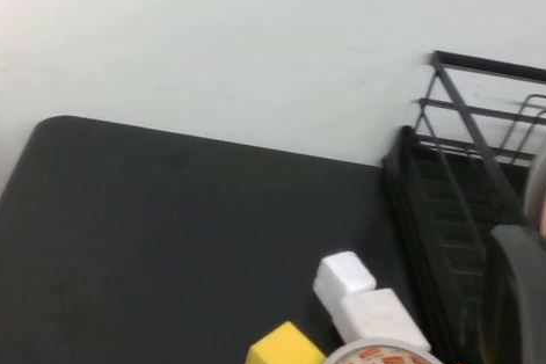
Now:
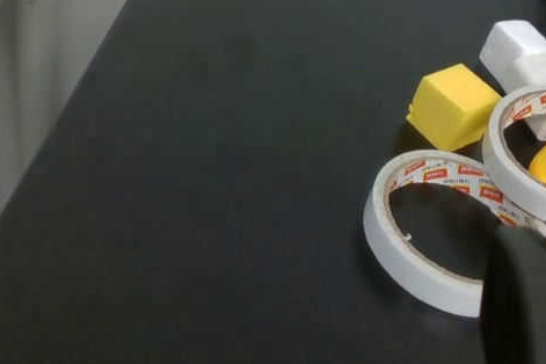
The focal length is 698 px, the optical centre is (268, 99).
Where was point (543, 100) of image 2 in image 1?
[361, 356]
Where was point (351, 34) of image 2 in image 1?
[192, 281]
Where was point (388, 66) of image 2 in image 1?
[227, 316]
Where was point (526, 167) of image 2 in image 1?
out of view
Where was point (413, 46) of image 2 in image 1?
[251, 286]
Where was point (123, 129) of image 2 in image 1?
out of view
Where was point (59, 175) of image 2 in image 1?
out of view
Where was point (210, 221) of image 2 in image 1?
out of view
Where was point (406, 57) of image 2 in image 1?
[244, 300]
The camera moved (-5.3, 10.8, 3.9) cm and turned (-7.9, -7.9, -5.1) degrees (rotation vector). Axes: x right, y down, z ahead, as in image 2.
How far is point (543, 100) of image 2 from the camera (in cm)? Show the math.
Match in image 1: (361, 356)
Lens distortion: small
Corrected for the turn = (361, 356) rotated by (7.9, 7.9, 5.1) degrees = (437, 268)
Parallax in y = 268 − 100 = 168 px
Pixels from centre = 268 − 99 = 169 px
Depth = (focal length × move down − pixels from centre × move ahead) / parallax = (698 × 10.8 − 169 × 3.9) / 168 = (7538.4 − 659.1) / 168 = 6879.3 / 168 = 40.9 cm
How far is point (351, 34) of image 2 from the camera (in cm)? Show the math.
Match in image 1: (192, 281)
Lens distortion: small
Corrected for the turn = (192, 281) rotated by (7.9, 7.9, 5.1) degrees = (278, 177)
Parallax in y = 177 − 34 = 143 px
Pixels from centre = 177 − 99 = 78 px
Depth = (focal length × move down − pixels from centre × move ahead) / parallax = (698 × 10.8 − 78 × 3.9) / 143 = (7538.4 − 304.2) / 143 = 7234.2 / 143 = 50.6 cm
